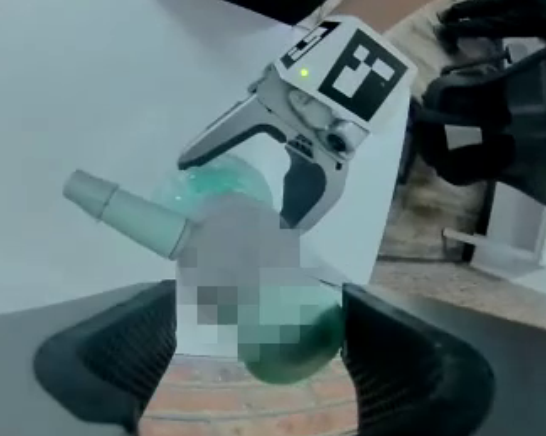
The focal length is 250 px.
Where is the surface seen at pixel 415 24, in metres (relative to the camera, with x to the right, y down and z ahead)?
(0.994, -1.245, 1.280)

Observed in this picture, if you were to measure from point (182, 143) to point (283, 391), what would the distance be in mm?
437

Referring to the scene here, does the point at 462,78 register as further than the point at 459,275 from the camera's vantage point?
No

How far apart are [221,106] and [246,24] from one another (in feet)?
0.47

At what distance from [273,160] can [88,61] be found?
1.055ft

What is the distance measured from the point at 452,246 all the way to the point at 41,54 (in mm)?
2416

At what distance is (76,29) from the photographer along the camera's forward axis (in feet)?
0.79

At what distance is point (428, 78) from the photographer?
1.40 m

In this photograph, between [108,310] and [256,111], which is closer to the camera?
[108,310]

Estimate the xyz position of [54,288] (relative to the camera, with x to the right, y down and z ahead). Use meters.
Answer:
(-0.340, 0.129, 0.330)

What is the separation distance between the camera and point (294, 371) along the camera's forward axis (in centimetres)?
9.1

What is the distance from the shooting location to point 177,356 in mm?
420

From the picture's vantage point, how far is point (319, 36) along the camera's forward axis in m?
0.15

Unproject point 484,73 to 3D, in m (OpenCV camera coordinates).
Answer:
(0.873, -0.535, 0.759)

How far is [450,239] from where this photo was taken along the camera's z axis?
180.5 centimetres

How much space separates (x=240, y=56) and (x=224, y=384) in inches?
20.72

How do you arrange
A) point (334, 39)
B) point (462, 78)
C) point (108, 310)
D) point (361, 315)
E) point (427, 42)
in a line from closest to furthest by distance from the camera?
point (108, 310) → point (361, 315) → point (334, 39) → point (462, 78) → point (427, 42)

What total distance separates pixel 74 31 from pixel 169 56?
15.3 cm

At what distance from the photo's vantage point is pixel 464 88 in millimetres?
800

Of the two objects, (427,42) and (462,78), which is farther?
(427,42)

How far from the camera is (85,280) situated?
345 millimetres

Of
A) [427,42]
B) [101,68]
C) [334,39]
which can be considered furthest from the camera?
[427,42]

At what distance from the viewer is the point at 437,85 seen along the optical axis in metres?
0.90
